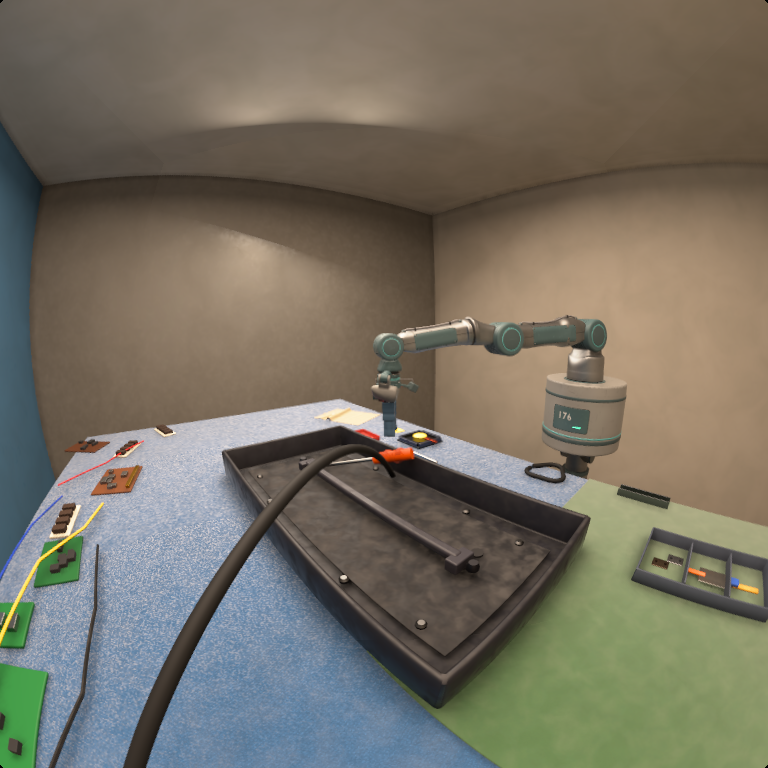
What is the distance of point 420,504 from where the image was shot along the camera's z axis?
31.36 inches

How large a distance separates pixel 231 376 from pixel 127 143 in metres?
1.781

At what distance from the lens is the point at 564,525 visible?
1.928 ft

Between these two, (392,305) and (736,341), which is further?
(392,305)

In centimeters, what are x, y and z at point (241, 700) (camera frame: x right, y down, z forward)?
(-19.3, 42.9, 26.1)

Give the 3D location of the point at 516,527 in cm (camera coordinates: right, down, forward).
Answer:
(31.2, 33.8, 67.4)

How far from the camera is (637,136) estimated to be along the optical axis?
109.3 centimetres

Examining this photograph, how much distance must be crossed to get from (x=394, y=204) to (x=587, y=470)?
2.784 metres

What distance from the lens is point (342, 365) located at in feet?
9.013

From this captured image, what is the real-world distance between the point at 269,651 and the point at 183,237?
238.8cm

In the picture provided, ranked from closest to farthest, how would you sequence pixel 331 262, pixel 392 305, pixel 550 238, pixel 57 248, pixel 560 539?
pixel 560 539 < pixel 57 248 < pixel 550 238 < pixel 331 262 < pixel 392 305

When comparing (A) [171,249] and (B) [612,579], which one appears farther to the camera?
(A) [171,249]

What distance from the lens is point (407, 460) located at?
968mm

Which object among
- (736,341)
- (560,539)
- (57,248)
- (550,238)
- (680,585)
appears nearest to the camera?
(680,585)

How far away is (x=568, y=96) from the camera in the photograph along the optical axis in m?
0.974

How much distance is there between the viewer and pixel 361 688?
30.8 centimetres

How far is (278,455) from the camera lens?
1.096 m

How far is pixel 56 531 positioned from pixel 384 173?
273.5cm

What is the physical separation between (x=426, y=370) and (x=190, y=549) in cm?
293.6

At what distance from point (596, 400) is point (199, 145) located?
2445mm

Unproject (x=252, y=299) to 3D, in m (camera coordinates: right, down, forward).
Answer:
(-0.967, -0.622, 2.212)

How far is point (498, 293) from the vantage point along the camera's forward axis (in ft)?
8.712

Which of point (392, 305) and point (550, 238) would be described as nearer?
point (550, 238)
